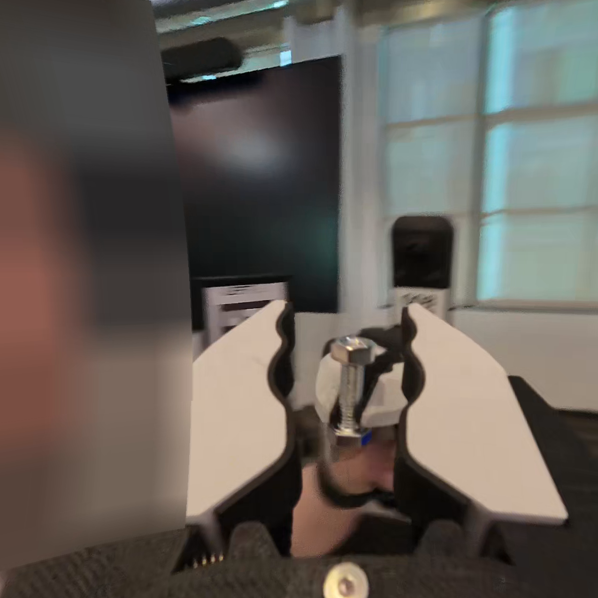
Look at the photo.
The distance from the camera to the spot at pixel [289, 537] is 0.4 metres.
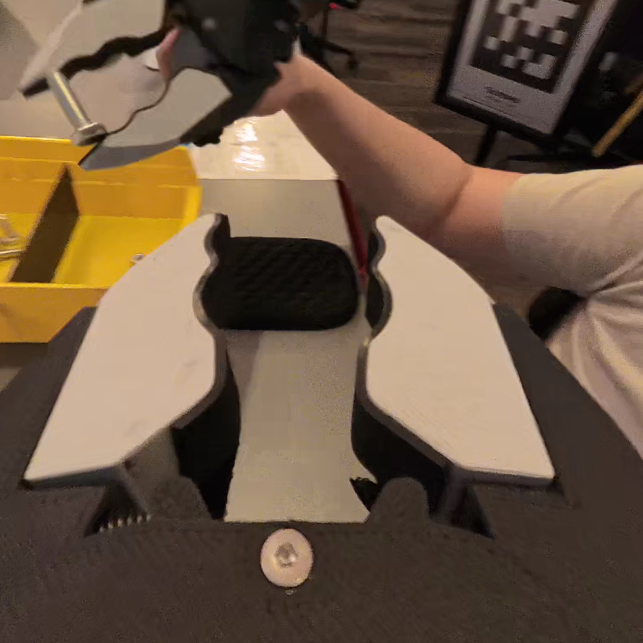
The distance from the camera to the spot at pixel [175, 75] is 0.2 metres.
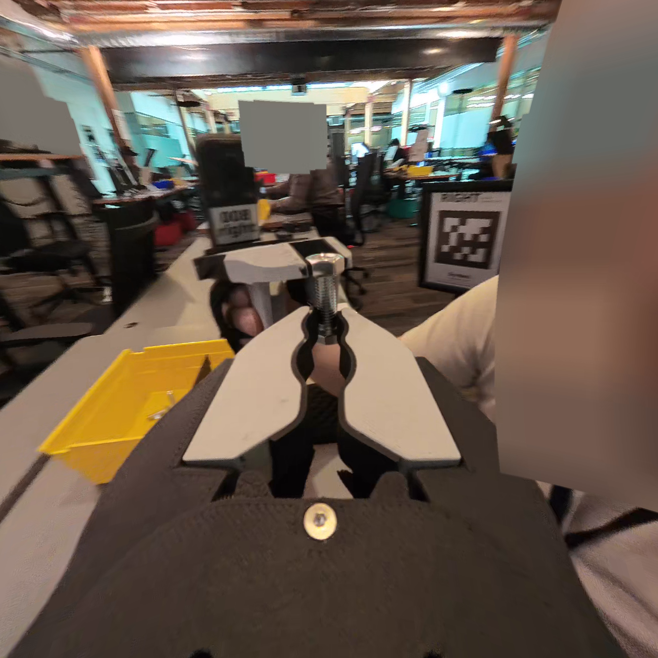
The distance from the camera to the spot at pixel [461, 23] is 4.4 metres.
